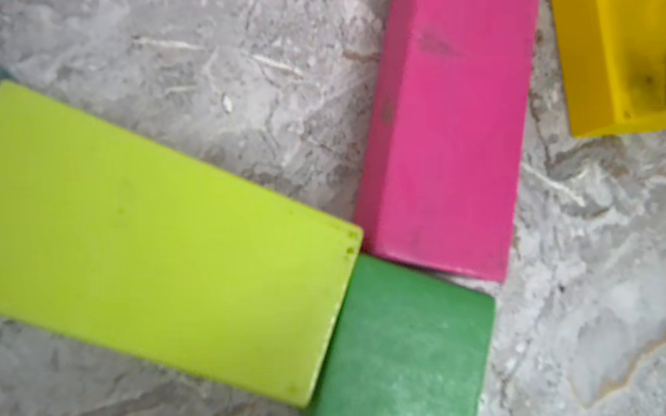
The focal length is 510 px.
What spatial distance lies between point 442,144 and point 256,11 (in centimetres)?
4.4

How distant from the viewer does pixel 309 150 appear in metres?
0.101

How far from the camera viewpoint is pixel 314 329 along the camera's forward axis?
84mm

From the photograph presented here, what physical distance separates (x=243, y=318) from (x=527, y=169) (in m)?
0.073

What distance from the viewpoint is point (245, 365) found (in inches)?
3.19

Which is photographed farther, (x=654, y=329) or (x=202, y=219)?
(x=654, y=329)

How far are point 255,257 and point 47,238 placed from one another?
0.029 m

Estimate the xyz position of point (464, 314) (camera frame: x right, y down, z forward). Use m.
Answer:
(0.024, 0.018, 0.093)

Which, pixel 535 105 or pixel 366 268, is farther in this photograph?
pixel 535 105

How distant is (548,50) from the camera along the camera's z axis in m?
0.119

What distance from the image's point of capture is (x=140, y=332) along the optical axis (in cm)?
7.7

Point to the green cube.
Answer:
(407,359)

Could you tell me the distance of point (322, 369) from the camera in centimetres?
8.6

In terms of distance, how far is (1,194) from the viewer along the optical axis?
7.3 cm

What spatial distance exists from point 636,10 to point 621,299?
64 millimetres

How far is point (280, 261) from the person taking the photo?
83 mm

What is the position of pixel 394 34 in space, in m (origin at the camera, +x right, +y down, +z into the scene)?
(0.012, -0.032, 0.098)

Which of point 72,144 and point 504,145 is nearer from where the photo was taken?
point 72,144
